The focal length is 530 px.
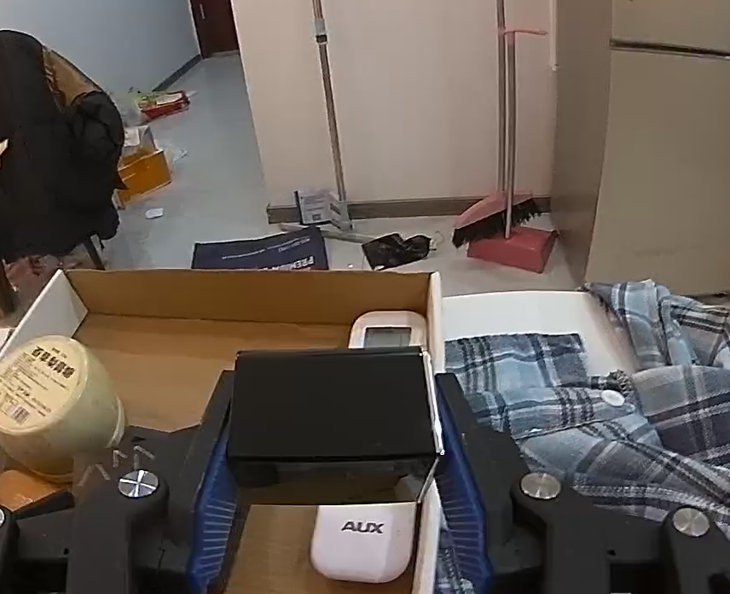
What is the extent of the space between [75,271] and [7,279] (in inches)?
62.75

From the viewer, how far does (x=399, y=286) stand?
0.912ft

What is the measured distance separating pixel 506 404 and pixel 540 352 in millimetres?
54

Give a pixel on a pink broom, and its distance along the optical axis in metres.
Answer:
(501, 107), 1.248 metres

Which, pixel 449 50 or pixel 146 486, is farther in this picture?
pixel 449 50

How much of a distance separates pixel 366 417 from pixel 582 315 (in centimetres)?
25.1

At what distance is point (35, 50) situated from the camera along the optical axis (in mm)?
1049

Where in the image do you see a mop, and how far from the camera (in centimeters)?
(322,39), 134.0 centimeters

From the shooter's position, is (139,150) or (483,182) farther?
(139,150)

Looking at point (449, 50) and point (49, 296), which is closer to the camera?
point (49, 296)

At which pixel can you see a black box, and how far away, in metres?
(331, 403), 0.102 metres

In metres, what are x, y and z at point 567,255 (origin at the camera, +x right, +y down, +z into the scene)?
(0.588, -0.111, 1.440)

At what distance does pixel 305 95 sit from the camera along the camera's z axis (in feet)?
4.877

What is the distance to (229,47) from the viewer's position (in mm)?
3782

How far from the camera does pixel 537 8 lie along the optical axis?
4.114 ft

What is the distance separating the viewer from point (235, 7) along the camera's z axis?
1.322 metres

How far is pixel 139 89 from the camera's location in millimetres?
3003

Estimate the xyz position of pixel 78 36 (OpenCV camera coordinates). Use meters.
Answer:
(-1.559, -1.399, 2.287)

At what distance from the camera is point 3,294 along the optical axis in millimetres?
1483

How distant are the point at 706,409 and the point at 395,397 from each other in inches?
7.57
